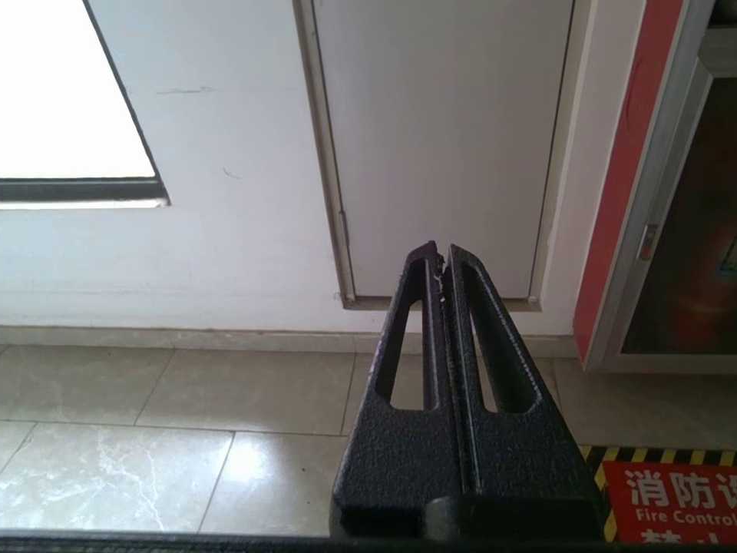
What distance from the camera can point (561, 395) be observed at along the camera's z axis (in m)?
1.388

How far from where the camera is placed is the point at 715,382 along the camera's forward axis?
135.6 cm

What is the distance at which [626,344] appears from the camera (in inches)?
47.00

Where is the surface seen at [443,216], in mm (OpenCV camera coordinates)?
(193, -154, 1275)

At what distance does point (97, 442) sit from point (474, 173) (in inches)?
49.81

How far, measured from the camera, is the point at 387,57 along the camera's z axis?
1044mm

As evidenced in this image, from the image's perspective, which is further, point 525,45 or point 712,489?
point 712,489

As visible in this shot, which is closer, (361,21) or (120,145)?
(361,21)

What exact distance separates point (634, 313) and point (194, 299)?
121.0 centimetres

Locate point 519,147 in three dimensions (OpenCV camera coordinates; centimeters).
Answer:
(34.6, -29.6, 113.0)

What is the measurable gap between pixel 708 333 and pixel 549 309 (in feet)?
1.286

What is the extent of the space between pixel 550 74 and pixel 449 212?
0.393 m

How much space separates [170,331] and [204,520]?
62.3 centimetres

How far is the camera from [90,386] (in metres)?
1.592

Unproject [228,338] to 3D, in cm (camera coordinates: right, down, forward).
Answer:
(-44.1, 19.6, 161.2)

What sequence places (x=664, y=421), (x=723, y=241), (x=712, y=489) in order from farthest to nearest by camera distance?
(x=664, y=421), (x=712, y=489), (x=723, y=241)

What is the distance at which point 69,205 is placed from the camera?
1370mm

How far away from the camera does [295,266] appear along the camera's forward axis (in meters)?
1.405

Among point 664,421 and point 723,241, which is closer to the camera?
point 723,241

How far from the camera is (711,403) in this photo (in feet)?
4.292

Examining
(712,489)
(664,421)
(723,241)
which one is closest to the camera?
(723,241)

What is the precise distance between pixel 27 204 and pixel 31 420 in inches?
25.08

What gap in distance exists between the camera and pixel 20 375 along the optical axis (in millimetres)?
1658
